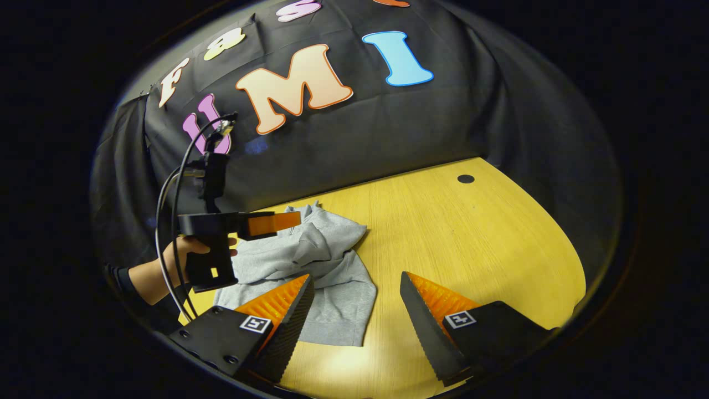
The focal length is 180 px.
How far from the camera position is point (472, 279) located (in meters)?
0.224

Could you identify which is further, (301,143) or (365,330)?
(301,143)

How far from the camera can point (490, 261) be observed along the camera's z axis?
23.4 cm

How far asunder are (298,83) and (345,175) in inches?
16.77

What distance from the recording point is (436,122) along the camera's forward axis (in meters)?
0.492

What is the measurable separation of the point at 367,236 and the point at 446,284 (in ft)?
0.737

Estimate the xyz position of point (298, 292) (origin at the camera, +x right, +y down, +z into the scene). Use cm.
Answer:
(-4.2, 7.5, 11.3)

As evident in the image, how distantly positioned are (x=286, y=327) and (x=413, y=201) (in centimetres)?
45.1

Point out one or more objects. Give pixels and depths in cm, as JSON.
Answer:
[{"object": "garment", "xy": [321, 266], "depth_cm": 33.7}]

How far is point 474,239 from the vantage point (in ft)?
0.951

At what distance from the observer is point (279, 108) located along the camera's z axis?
503 millimetres

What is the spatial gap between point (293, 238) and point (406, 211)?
12.47 inches

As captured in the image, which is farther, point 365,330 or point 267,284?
point 267,284

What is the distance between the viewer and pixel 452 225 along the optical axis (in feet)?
1.135

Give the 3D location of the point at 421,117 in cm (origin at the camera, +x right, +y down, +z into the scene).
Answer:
(21.7, -32.4, 49.3)

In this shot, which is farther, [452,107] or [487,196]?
[452,107]

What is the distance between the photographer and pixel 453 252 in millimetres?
289

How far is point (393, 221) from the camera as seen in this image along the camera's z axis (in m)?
0.431
